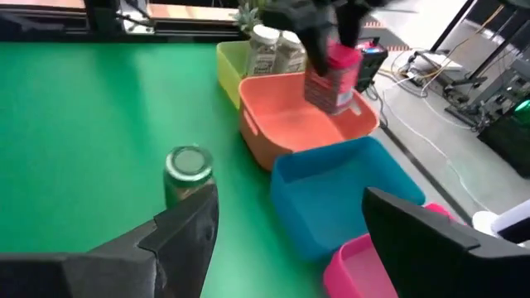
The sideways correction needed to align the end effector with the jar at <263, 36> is twenty-one millimetres to the left.
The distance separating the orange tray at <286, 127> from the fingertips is three hundred seventy-one millimetres.
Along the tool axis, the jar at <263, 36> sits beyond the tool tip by four hundred twelve millimetres.
